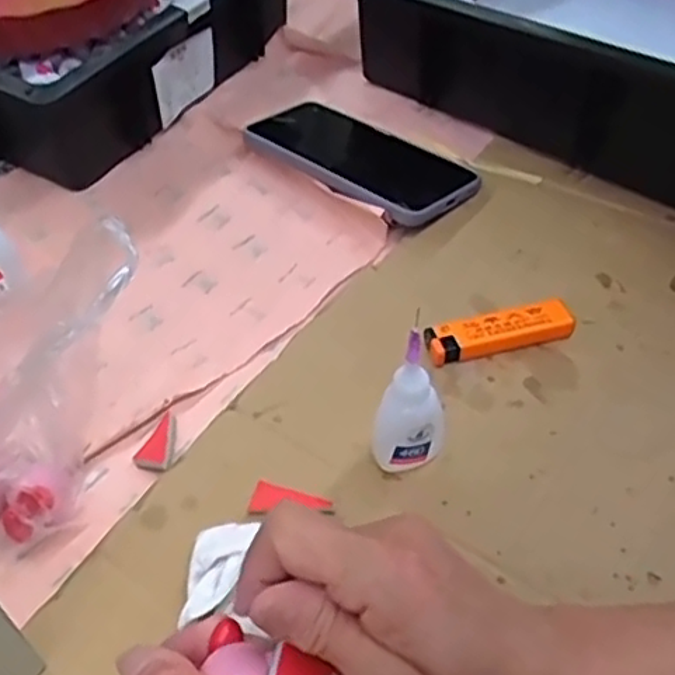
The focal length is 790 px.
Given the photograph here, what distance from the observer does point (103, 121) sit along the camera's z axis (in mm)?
566

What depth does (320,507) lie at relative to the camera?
1.242ft

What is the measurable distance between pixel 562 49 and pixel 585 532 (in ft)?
0.962

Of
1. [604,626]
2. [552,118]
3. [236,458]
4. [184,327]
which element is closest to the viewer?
[604,626]

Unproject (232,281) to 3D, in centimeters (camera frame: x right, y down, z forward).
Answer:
(-6.8, -3.6, 50.1)

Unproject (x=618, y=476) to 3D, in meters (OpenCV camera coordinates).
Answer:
(0.135, 0.067, 0.399)

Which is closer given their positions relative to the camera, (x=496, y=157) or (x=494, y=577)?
(x=494, y=577)

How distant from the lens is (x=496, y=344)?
44.5 centimetres

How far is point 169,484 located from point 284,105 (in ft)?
1.175

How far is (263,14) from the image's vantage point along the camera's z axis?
26.30 inches

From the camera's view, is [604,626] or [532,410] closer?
[604,626]

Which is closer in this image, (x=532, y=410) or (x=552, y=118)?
(x=532, y=410)

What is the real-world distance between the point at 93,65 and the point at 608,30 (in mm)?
499

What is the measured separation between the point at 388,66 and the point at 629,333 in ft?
0.969

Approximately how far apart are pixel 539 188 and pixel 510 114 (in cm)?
6.1

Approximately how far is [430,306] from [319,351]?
75 mm

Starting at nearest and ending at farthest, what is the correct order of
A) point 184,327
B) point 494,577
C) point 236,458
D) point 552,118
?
1. point 494,577
2. point 236,458
3. point 184,327
4. point 552,118

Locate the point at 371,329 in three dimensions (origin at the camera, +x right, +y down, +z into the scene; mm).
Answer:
(19, -5, 467)

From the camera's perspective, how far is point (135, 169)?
593 mm

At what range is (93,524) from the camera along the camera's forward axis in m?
0.386

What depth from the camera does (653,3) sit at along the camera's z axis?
0.738 m

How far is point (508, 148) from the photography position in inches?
23.20

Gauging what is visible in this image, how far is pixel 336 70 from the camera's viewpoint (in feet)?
2.183
